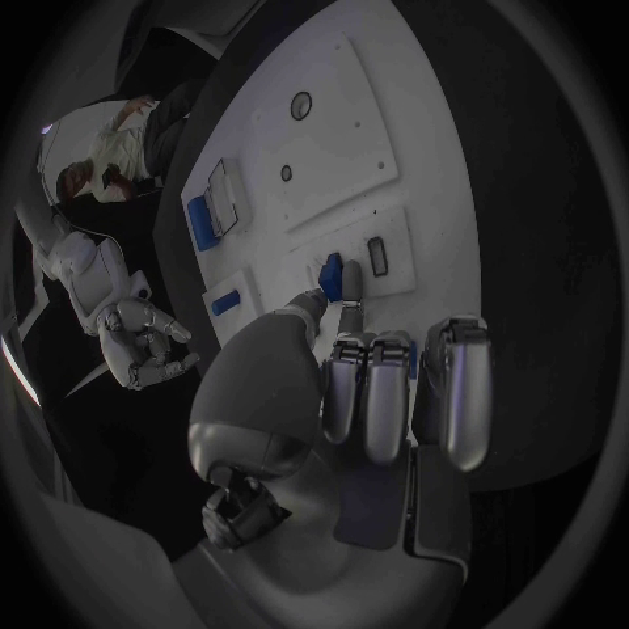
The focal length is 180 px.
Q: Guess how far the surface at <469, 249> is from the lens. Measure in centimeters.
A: Estimated at 9.7 cm.
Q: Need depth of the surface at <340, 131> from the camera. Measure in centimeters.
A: Around 10.7 cm.
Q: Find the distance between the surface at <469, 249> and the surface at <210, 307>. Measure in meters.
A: About 0.355 m, straight-line.
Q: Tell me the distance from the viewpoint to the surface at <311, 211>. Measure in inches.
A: It's 5.6 in away.
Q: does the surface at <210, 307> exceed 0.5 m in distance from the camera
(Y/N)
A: N
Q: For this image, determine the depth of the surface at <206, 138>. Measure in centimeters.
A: 19.4 cm or so.
